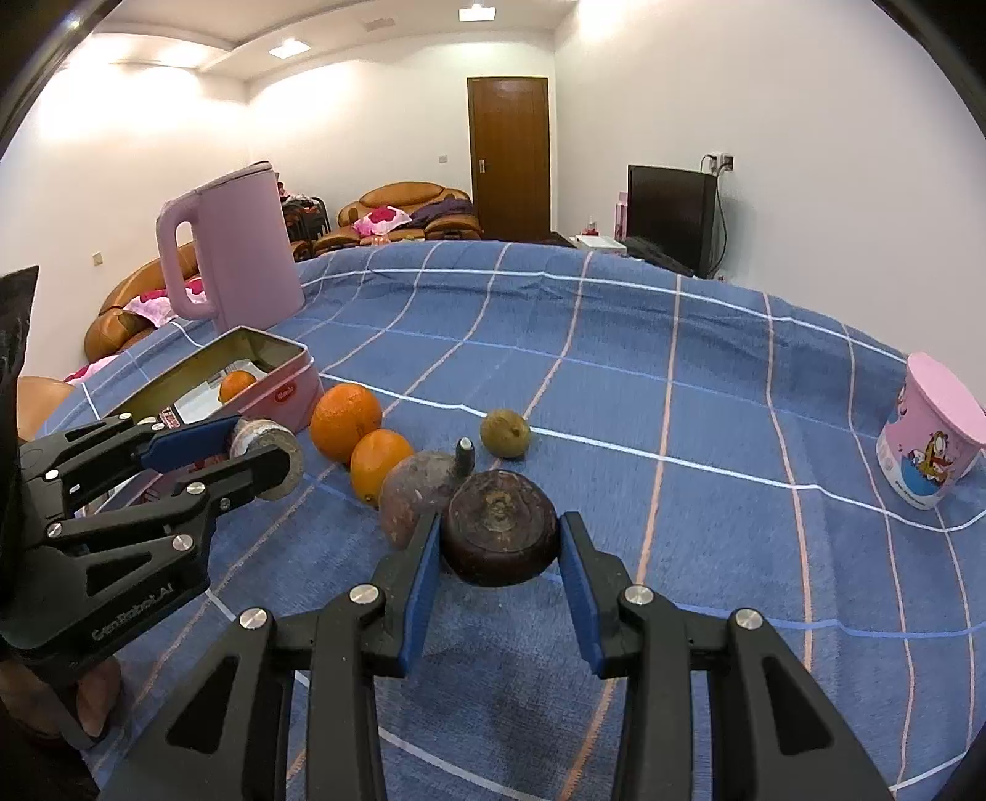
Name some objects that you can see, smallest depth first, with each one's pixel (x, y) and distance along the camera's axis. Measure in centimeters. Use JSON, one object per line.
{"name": "purple brown round fruit", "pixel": [499, 528], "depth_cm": 10.9}
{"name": "purple brown round fruit", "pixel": [423, 482], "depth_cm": 14.3}
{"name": "orange fruit", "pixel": [378, 452], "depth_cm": 18.0}
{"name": "orange fruit", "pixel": [346, 413], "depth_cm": 19.2}
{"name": "small green fruit", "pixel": [505, 434], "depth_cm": 20.3}
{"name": "pink rectangular tin box", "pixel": [287, 389], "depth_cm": 22.2}
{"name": "orange fruit", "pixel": [236, 381], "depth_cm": 24.5}
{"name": "pink plastic pitcher", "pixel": [248, 270], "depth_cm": 36.6}
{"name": "black television", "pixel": [672, 211], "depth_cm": 135.9}
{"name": "pink floral pillow", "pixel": [381, 220], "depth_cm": 297.6}
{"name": "brown leather sofa", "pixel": [408, 196], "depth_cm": 324.8}
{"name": "brown wooden door", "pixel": [509, 134], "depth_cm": 326.2}

